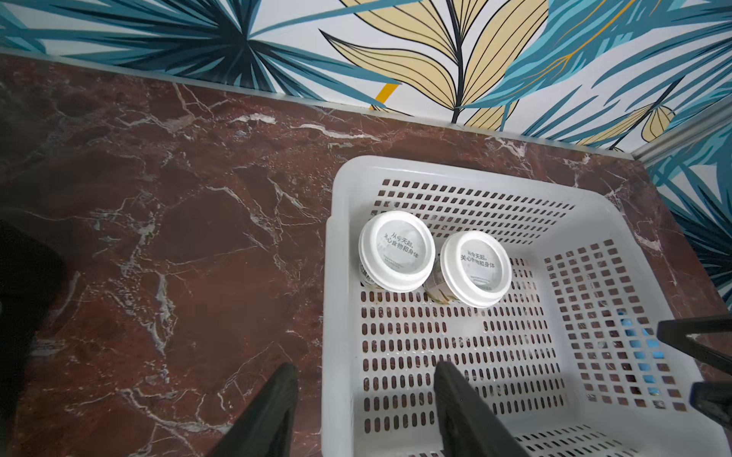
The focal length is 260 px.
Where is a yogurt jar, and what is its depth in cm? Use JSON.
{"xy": [469, 278], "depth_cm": 24.6}
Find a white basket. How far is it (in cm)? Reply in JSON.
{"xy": [557, 354], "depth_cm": 32.5}
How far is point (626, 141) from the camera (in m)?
0.590
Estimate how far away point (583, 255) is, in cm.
32.7
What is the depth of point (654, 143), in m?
0.597
